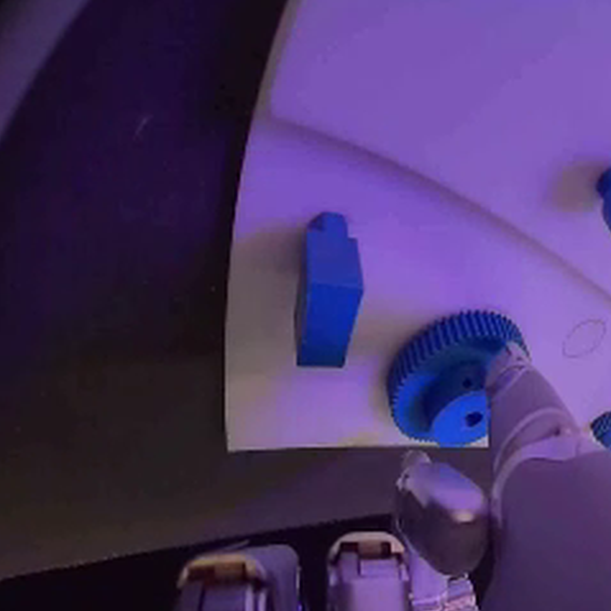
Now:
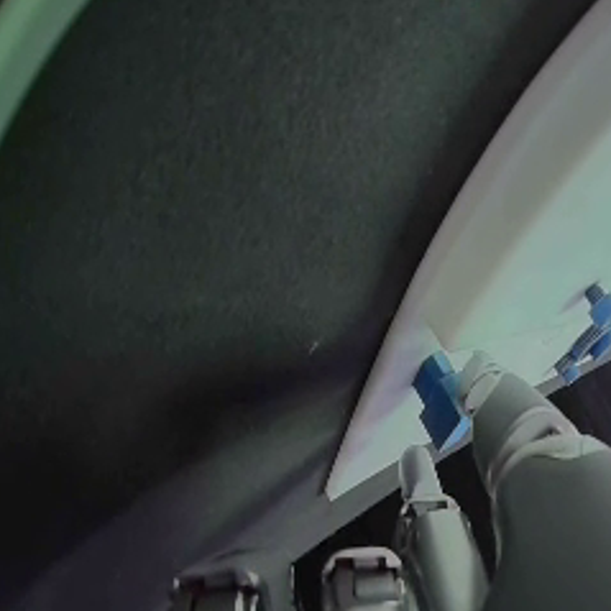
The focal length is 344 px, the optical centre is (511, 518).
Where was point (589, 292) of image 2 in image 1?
out of view
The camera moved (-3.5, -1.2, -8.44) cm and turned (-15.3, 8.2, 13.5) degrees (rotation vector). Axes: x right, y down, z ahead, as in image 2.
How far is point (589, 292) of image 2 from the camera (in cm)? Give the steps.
Match in image 1: out of view, so can't triangulate
Depth ~ 13.6 cm
